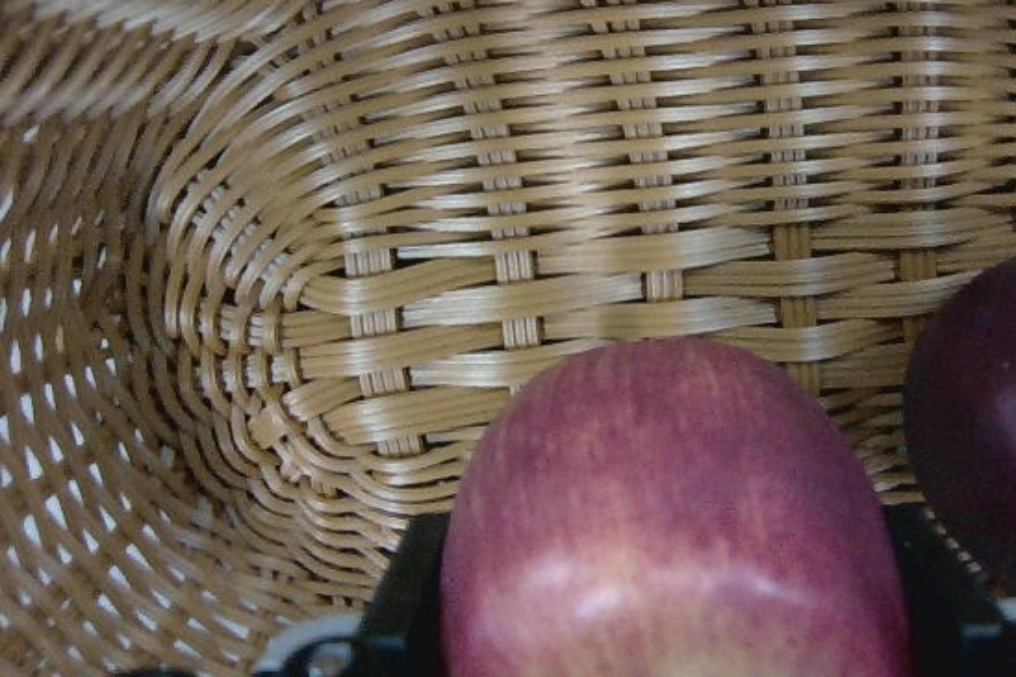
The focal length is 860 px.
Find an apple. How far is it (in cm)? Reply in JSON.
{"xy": [670, 514], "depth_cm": 12.4}
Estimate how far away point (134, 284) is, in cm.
19.6
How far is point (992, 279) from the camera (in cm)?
17.9
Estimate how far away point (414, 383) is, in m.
0.21
